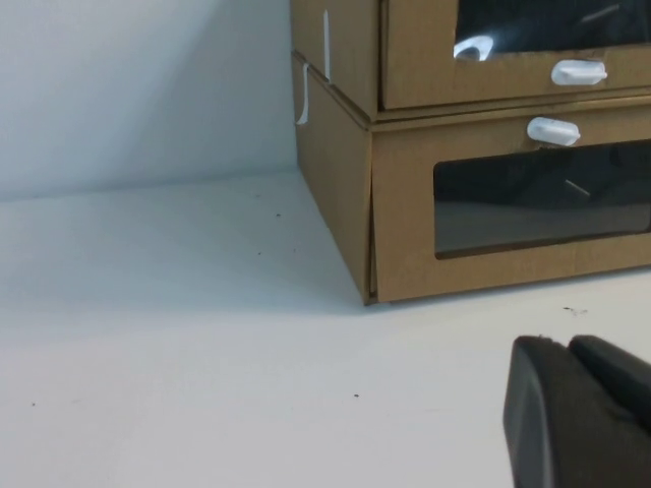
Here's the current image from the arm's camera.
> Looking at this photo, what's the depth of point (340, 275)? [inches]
About 18.5 inches
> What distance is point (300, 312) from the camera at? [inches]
About 16.8 inches
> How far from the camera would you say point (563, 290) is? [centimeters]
About 43.2 centimeters
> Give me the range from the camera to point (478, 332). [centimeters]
About 39.4 centimeters
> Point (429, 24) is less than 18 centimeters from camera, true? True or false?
False
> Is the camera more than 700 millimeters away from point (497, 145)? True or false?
False
